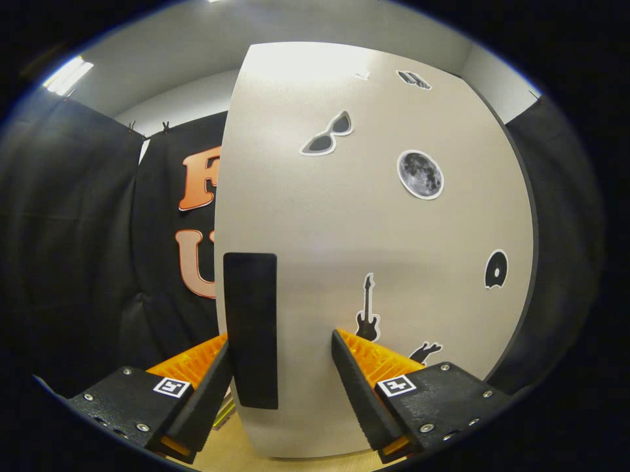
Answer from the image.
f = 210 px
Q: Give me the depth of the surface at (x=117, y=170). (in m) Just the number.
A: 0.680
Q: Give me the depth of the surface at (x=207, y=338). (in m) Just the number.
A: 0.746
Q: Give me the depth of the surface at (x=182, y=313). (in m) Just the number.
A: 0.755
Q: Give me the depth of the surface at (x=195, y=141). (in m) Just the number.
A: 0.837
Q: Give me the depth of the surface at (x=202, y=271). (in m) Just the number.
A: 0.756
Q: Give me the depth of the surface at (x=123, y=269). (in m) Just the number.
A: 0.676
